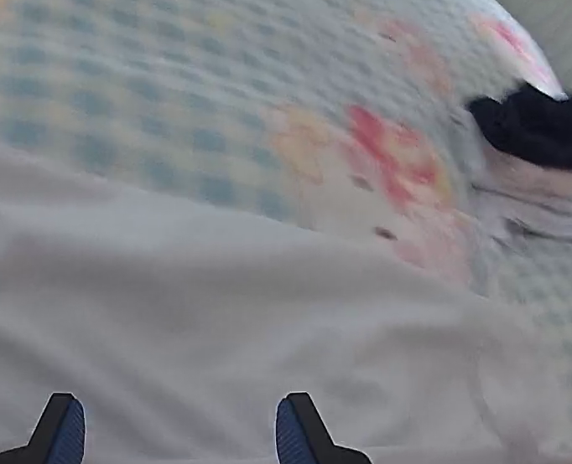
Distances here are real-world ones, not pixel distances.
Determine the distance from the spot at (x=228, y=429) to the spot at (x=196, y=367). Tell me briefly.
Somewhere around 2.3 cm.
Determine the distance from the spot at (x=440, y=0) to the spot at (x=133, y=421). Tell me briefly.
Somewhere around 81.3 cm.
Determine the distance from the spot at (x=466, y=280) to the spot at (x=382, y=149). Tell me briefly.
Somewhere around 13.0 cm.
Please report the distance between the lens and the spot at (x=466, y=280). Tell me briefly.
About 35.4 cm.
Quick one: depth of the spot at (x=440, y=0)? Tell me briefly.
About 75.7 cm from the camera.
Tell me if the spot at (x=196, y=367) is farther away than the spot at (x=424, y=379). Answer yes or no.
No.
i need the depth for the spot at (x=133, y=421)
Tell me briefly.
Maybe 13.8 cm.
